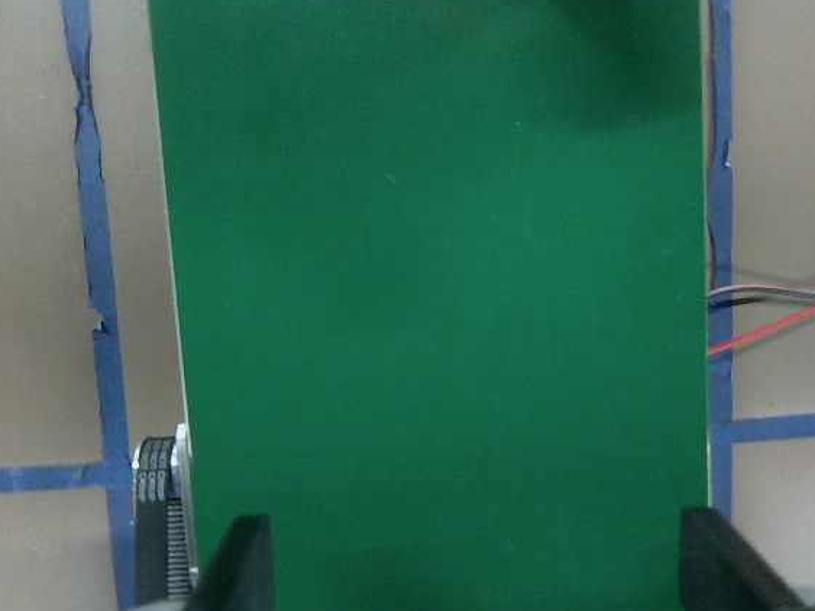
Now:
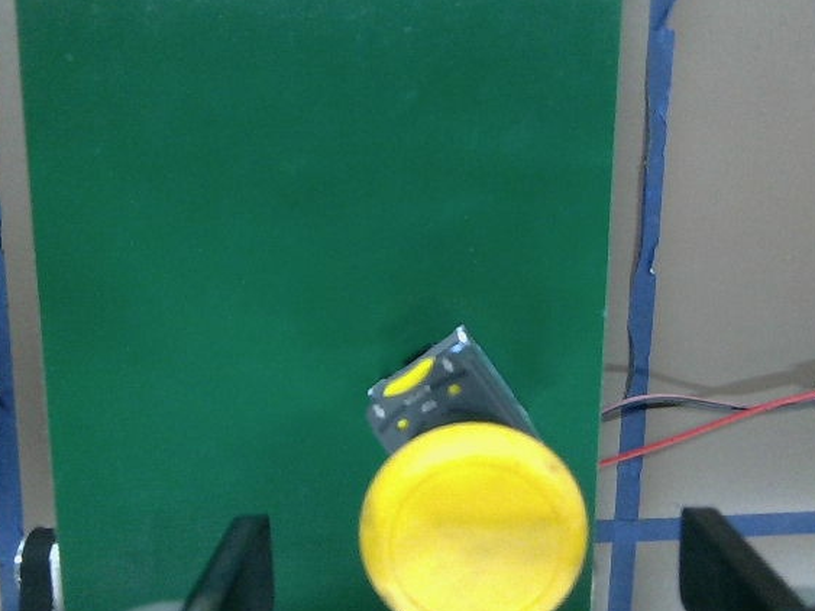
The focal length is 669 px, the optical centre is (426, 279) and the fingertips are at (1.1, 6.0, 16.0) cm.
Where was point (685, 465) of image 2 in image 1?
[776, 360]
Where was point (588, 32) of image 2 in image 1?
out of view
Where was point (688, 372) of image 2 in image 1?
[772, 266]
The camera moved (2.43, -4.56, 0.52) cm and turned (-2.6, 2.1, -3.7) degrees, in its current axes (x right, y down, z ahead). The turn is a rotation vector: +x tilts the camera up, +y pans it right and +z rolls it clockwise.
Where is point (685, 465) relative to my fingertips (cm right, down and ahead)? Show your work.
Match in image 1: (776, 360)
Lens distortion: small
Without the rotation = (776, 360) rotated by (2.6, -2.1, 3.7) degrees = (739, 349)
Shift in y = 349 − 465 = -116 px
Pixels from centre = 349 − 279 = 70 px
Depth = (focal length × move down − pixels from centre × move ahead) / shift = (669 × (-4.56) − 70 × 0.52) / (-116) = (-3050.64 − 36.4) / (-116) = -3087.04 / (-116) = 26.6 cm
Right of the camera = (x − centre x) × depth / focal length = (685 − 426) × 26.6 / 669 = 10.3 cm
Down from the camera = (y − centre y) × depth / focal length = (465 − 279) × 26.6 / 669 = 7.4 cm
From the fingertips = (right, down, depth) − fingertips = (10.3, 7.4, 26.6) − (1.1, 6.0, 16.0) = (9.2, 1.4, 10.6) cm
Between the fingers? no
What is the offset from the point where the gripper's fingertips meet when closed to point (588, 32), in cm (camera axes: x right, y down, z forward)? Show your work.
Match in image 1: out of view, so can't triangulate
Estimated depth ≈ 17.1 cm
Right of the camera = (x − centre x) × depth / focal length = (588 − 426) × 17.1 / 669 = 4.1 cm
Down from the camera = (y − centre y) × depth / focal length = (32 − 279) × 17.1 / 669 = -6.3 cm
From the fingertips = (right, down, depth) − fingertips = (4.1, -6.3, 17.1) − (1.1, 6.0, 16.0) = (3.0, -12.3, 1.1) cm
Between the fingers? no
